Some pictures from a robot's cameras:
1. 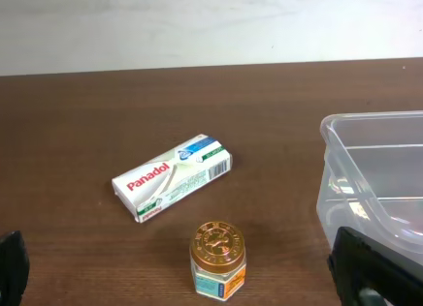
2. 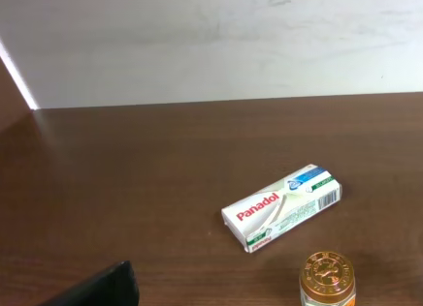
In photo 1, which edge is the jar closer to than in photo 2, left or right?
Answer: Left.
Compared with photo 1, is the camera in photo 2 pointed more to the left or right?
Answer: Left.
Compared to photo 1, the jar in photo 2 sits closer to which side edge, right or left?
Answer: Right.
